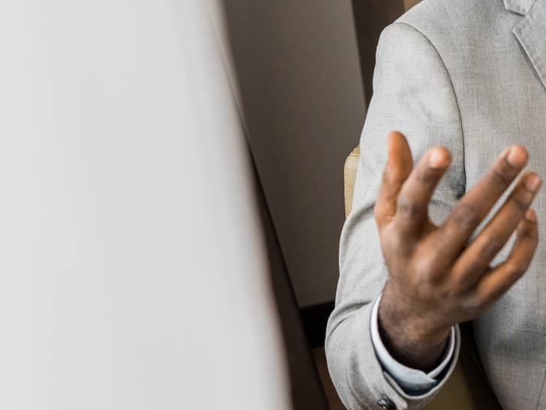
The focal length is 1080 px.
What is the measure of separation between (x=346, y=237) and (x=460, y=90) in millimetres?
201

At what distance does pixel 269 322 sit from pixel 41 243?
1067mm

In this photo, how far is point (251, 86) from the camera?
2244 mm

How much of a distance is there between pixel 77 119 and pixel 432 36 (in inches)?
16.0

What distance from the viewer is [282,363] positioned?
6.73ft

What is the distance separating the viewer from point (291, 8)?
219 cm

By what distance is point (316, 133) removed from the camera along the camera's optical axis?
7.60 ft

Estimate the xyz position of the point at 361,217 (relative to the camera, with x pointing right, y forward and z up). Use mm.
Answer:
(94, 1148, -13)

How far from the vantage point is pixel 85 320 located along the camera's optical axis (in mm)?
1002

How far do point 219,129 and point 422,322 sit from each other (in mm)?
863

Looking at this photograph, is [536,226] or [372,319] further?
[372,319]

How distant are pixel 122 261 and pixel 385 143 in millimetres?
296

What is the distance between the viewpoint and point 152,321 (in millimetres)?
1122

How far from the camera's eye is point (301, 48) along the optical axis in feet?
7.32

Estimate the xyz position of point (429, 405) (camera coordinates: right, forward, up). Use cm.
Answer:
(17, 116, -22)

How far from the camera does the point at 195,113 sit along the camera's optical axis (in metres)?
1.29

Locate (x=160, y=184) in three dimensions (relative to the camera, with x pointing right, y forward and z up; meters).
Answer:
(-0.12, 1.18, 0.02)

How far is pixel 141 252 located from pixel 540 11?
0.52 metres

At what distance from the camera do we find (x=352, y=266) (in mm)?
1129
